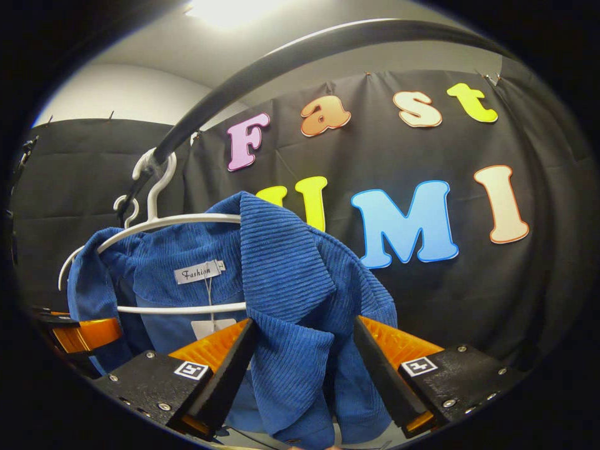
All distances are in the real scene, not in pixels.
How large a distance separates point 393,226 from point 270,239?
60.2 centimetres

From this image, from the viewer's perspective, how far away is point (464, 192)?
20.33 inches

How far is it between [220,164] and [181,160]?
346mm

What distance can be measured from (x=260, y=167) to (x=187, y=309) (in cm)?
83.1

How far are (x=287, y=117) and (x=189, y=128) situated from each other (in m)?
0.881

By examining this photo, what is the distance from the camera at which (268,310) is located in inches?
5.25

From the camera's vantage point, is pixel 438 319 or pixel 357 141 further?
pixel 357 141

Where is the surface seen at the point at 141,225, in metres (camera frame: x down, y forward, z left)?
(0.000, 0.151, 0.154)

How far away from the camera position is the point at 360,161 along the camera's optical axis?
0.697 m

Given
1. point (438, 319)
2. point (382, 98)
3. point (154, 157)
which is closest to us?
point (154, 157)

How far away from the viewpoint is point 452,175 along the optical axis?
0.540m

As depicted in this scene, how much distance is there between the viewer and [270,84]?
1.949m

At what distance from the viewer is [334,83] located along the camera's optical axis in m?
0.727

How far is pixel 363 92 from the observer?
66.9 cm

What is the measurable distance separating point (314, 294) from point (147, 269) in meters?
0.170

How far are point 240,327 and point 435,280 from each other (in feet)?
2.233

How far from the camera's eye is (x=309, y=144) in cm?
78.8

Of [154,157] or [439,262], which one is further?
[439,262]

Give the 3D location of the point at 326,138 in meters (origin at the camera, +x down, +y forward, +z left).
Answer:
(-0.403, 0.752, -0.107)

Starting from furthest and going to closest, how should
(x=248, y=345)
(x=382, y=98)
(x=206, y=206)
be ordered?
(x=206, y=206)
(x=382, y=98)
(x=248, y=345)

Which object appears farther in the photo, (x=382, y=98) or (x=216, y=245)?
(x=382, y=98)

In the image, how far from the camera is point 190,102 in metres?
1.483

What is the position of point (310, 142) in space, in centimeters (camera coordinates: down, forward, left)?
(-39.3, 78.5, -4.5)
